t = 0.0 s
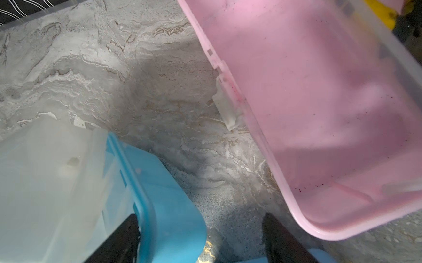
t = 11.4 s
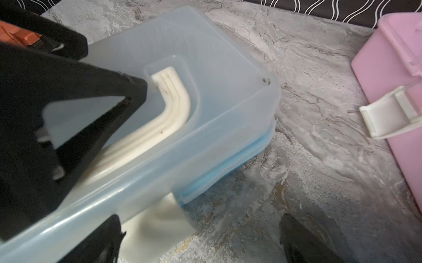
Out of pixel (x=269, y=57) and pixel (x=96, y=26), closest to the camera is pixel (x=269, y=57).
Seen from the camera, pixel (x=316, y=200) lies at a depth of 20.7 centimetres.
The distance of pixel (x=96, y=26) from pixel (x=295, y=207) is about 53.0 centimetres.
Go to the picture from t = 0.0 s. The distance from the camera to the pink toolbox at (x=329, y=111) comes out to 19.5 centimetres.
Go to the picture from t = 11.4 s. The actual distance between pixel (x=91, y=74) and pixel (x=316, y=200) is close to 25.0 centimetres.
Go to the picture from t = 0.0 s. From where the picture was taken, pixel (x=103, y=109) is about 26.2 centimetres away.
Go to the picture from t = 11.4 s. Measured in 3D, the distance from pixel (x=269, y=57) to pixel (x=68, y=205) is 34.9 centimetres.
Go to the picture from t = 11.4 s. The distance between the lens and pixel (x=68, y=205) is 8.5 centimetres.
